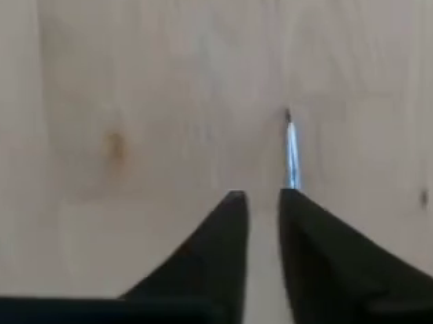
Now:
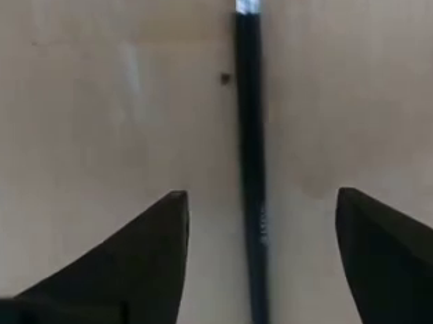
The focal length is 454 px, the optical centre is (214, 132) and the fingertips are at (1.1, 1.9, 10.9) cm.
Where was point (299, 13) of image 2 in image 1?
[322, 189]
